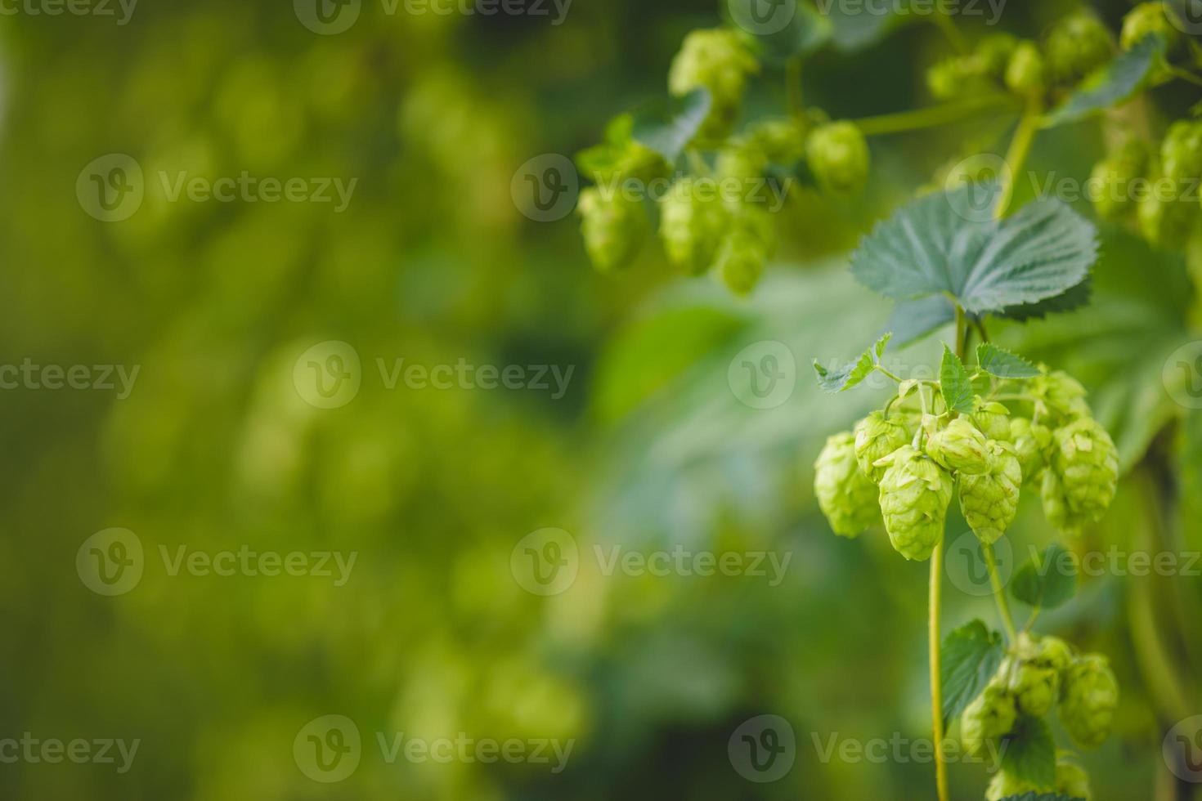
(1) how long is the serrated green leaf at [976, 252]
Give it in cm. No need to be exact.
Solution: 8
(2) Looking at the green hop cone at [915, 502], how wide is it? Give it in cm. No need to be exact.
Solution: 2
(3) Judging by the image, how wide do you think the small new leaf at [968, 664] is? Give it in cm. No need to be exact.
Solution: 2
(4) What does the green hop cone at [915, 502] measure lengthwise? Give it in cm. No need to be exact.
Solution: 3
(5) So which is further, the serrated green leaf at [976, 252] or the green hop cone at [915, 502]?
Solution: serrated green leaf
